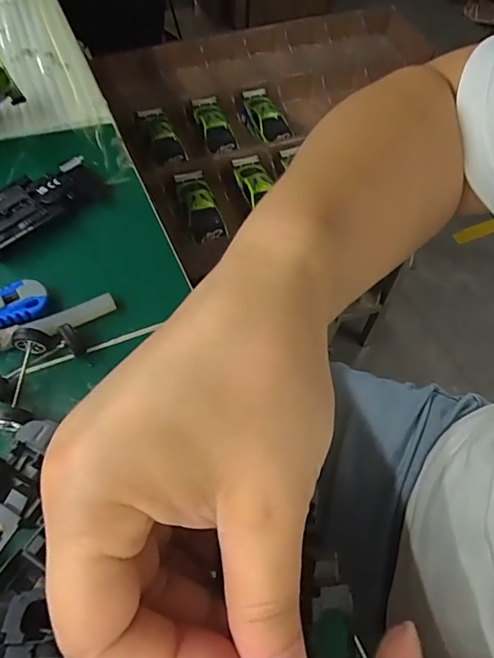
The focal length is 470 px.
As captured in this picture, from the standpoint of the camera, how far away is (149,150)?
652 mm

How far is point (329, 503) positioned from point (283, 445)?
0.308 m

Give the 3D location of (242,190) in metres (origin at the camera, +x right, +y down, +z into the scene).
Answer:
(-0.006, -0.190, 0.645)

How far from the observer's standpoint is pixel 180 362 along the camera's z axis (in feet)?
0.394

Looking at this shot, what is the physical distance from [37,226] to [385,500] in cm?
34.1

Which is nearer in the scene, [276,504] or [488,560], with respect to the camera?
[276,504]

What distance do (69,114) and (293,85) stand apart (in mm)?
483

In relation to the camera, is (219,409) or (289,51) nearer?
(219,409)

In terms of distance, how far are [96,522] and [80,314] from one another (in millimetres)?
191

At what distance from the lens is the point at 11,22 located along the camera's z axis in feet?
1.320

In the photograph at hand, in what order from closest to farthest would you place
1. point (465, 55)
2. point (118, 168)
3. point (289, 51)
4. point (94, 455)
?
point (94, 455) → point (465, 55) → point (118, 168) → point (289, 51)

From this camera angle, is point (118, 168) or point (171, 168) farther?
point (171, 168)

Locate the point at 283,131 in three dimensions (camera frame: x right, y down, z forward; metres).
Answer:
(0.056, -0.300, 0.711)

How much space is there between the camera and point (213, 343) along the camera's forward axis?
0.398 feet

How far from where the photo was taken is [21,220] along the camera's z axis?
30.7cm

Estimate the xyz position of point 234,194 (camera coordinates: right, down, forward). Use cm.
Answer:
(-1.7, -18.3, 63.7)

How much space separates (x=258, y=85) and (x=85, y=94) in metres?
0.423

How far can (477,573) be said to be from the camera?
0.283 m

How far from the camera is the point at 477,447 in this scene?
13.76 inches

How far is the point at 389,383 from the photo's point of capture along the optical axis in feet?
1.661

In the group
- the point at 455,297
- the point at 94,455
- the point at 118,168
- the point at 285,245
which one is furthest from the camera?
the point at 455,297

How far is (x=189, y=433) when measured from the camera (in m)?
0.113

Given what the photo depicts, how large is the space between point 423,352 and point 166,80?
2.651 feet
